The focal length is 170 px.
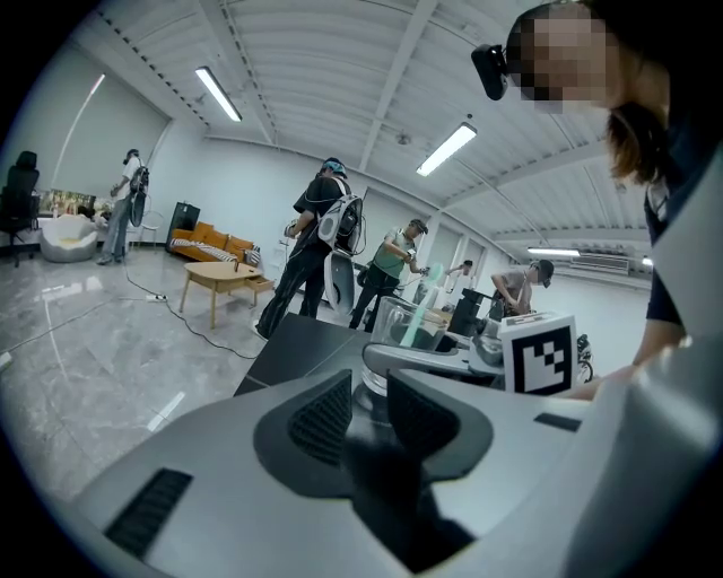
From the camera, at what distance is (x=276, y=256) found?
9.877 feet

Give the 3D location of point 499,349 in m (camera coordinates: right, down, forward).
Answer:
(0.114, 0.051, 0.117)

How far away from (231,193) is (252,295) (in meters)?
2.296

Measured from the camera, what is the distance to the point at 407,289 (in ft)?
12.667

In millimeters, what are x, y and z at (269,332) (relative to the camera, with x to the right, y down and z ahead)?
(-827, 388, 1361)

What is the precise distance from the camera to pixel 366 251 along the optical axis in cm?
357.6

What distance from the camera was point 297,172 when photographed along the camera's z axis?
2902 mm

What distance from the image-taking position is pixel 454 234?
12.581 feet

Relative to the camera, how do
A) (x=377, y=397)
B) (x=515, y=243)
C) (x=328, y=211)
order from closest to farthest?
(x=377, y=397) → (x=328, y=211) → (x=515, y=243)

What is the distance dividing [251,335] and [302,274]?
2.611 feet

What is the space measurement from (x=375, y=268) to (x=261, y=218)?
2.516 meters

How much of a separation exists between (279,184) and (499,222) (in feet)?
15.545

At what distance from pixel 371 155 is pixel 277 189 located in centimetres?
190.6

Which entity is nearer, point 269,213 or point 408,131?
point 408,131

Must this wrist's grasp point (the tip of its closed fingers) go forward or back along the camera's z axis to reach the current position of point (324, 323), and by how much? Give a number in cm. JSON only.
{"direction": "forward", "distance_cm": 26.1}

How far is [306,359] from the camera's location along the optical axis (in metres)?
0.218

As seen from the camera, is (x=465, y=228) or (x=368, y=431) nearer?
(x=368, y=431)

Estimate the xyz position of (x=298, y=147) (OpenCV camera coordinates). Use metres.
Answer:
(-1.275, -2.772, 2.664)

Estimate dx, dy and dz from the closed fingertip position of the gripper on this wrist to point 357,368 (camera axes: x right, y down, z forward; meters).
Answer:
(-0.017, 0.066, 0.128)

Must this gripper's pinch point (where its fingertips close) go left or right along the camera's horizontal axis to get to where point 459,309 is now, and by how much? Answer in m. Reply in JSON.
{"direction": "right", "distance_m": 0.236}

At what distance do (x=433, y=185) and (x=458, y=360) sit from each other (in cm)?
372.7

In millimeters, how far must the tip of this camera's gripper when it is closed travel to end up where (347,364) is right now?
148

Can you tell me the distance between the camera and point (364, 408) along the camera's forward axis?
0.540 ft

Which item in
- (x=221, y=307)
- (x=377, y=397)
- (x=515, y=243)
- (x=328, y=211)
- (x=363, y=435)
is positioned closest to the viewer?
(x=363, y=435)

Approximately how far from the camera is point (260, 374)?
0.157 metres

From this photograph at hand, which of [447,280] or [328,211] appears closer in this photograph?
[328,211]

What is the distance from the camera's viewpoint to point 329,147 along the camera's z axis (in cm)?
267.8
